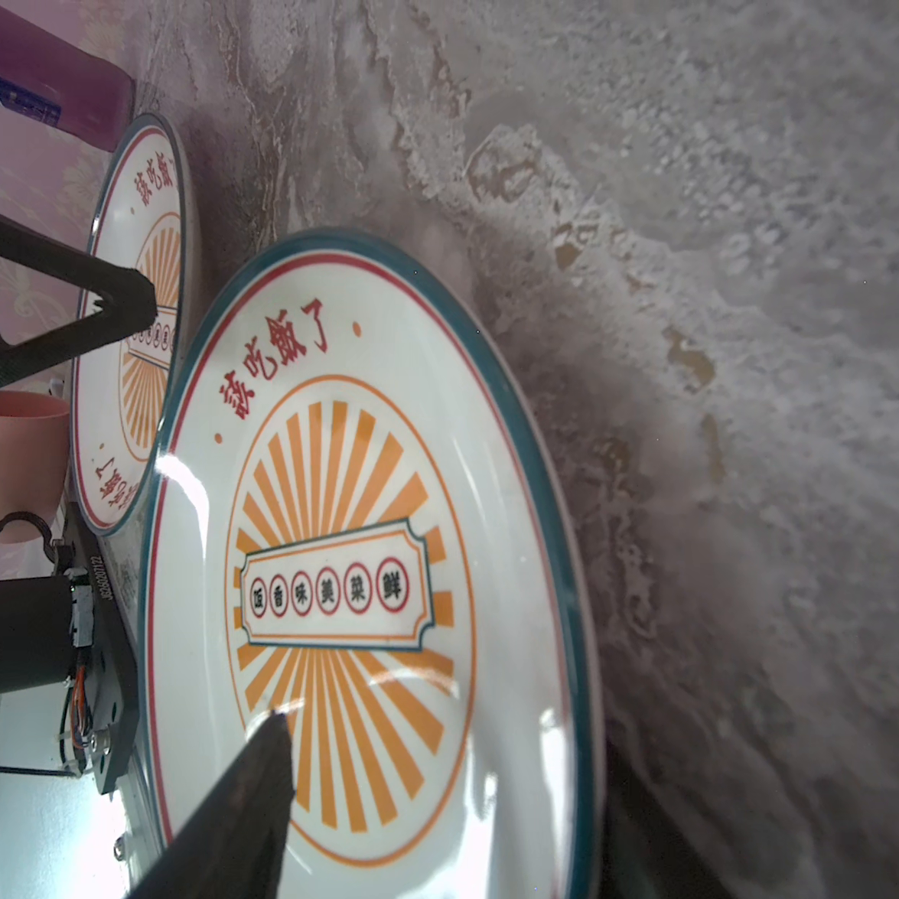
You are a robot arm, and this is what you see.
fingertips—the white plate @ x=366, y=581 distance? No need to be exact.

About 45 mm.

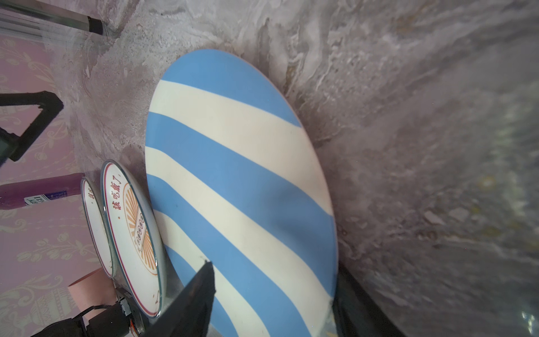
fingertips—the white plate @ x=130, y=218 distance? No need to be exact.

About 297 mm.

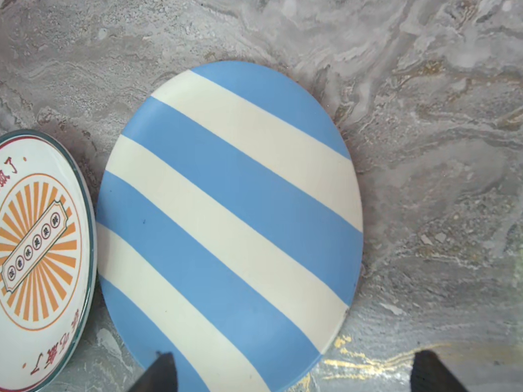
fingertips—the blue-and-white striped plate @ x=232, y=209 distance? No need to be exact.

About 135 mm.

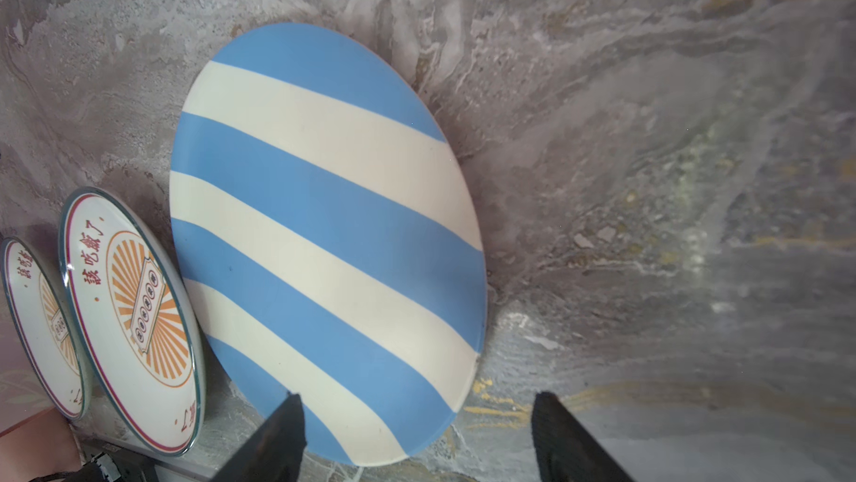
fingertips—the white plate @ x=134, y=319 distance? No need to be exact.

About 301 mm.

